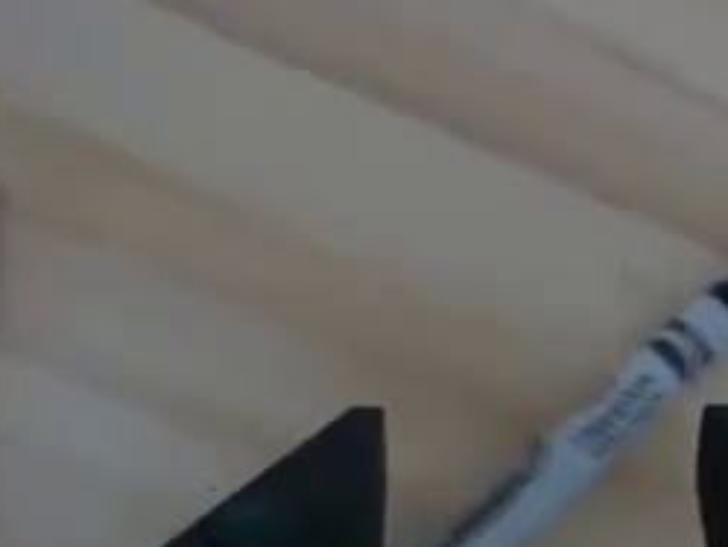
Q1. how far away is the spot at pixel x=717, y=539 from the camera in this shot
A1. 9.6 centimetres

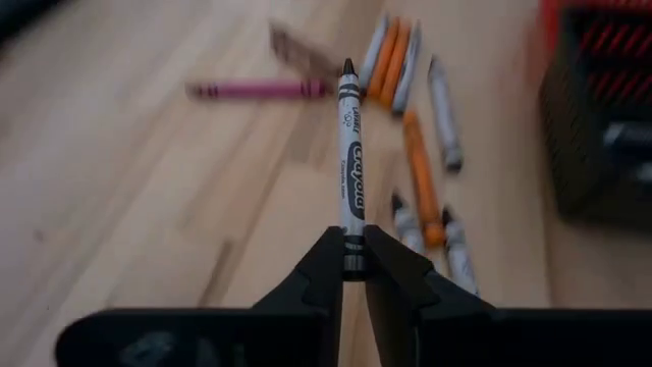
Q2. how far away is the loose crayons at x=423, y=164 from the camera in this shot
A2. 17.4 centimetres

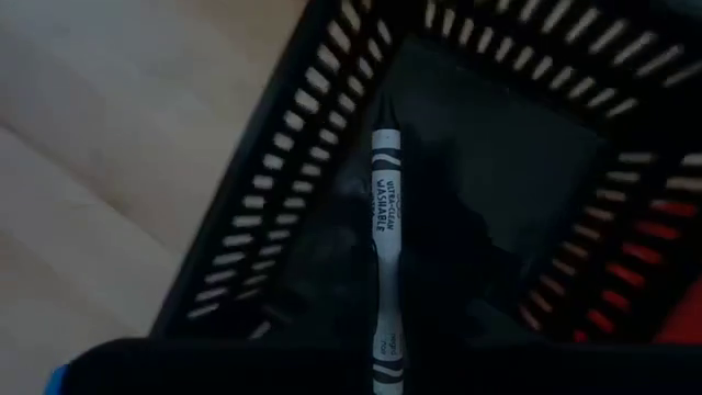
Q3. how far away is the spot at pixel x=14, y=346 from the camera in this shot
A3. 18.4 centimetres

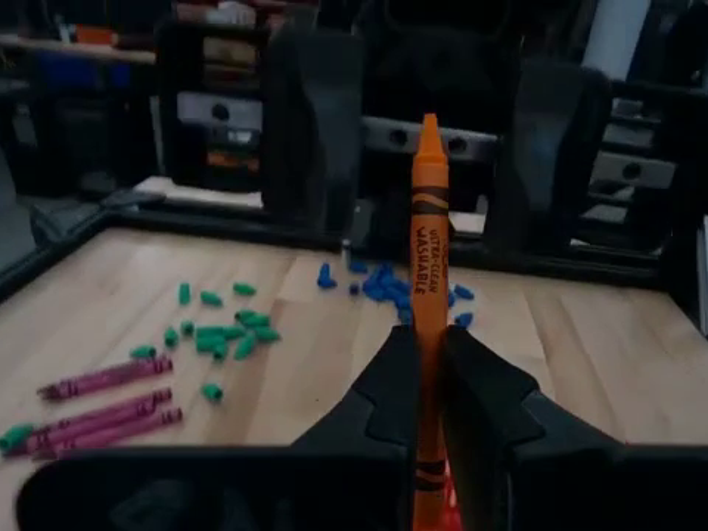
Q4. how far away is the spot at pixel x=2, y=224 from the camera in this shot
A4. 243.0 centimetres

